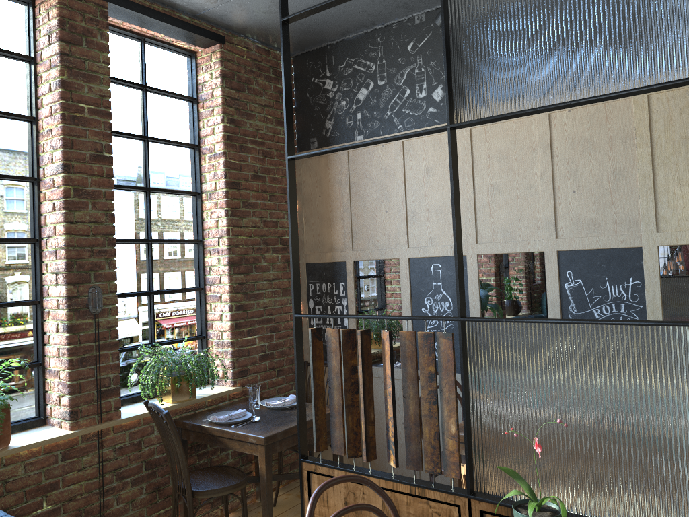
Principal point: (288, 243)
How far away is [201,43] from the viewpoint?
163 inches

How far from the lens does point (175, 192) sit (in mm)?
4084

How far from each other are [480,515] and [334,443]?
0.61m

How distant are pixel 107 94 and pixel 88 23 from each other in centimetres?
40

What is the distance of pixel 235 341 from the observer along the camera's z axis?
13.4 feet

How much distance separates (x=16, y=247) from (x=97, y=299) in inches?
20.9

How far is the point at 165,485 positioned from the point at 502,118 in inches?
112

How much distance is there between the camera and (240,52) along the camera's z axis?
429cm

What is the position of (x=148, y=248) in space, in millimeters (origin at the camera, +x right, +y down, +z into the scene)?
(-923, 32, 3915)

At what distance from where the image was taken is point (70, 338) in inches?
123

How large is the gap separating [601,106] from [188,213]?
8.79 feet

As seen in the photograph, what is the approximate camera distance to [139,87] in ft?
12.8

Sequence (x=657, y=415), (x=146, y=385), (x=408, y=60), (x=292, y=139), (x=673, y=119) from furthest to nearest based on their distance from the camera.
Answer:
(x=408, y=60) > (x=146, y=385) > (x=673, y=119) > (x=292, y=139) > (x=657, y=415)

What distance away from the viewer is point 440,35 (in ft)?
13.0

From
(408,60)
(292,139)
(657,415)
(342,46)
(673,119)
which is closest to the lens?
(657,415)

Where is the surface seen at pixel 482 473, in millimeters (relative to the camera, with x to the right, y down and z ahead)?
(657, 778, 2004)

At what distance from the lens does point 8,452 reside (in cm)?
282

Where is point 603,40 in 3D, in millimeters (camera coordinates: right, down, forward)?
(943, -607, 1773)

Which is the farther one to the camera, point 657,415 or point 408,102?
point 408,102

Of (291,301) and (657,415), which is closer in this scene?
(657,415)

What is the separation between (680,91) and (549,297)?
50.9 inches

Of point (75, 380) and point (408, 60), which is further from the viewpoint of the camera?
point (408, 60)

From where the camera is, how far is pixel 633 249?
10.6 feet
